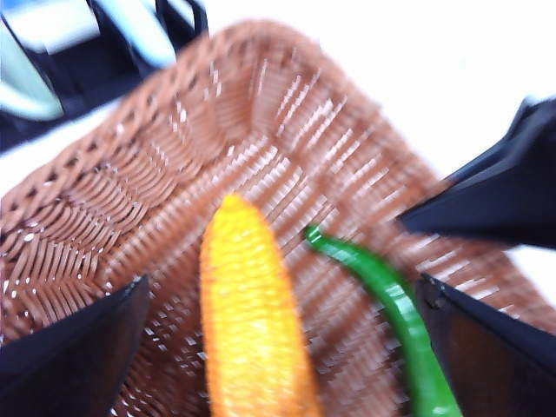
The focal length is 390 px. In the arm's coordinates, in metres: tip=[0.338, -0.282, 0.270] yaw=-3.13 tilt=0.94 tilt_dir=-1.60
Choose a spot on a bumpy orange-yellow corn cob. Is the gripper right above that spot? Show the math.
Bumpy orange-yellow corn cob: pixel (259, 371)
Spot straight below the gripper: (276, 344)
Error right in the picture ~ -0.008 m
Error up in the picture ~ -0.012 m
Picture right, in the arm's axes = (cos(yaw), sin(yaw)) = (cos(-3.13), sin(-3.13)) = (-1.000, -0.012)
Picture up, in the arm's axes = (-sin(yaw), cos(yaw)) = (0.012, -1.000)
Move = error right * picture right + error up * picture up = -0.008 * (-1.000, -0.012) + (-0.012) * (0.012, -1.000) = (0.008, 0.012) m
Target = tip + move = (0.338, -0.282) + (0.008, 0.012) = (0.346, -0.270) m
Distance to move = sqrt(0.008**2 + 0.012**2) = 0.014 m
Lined up (within 0.02 m)? 0.014 < 0.02, so yes
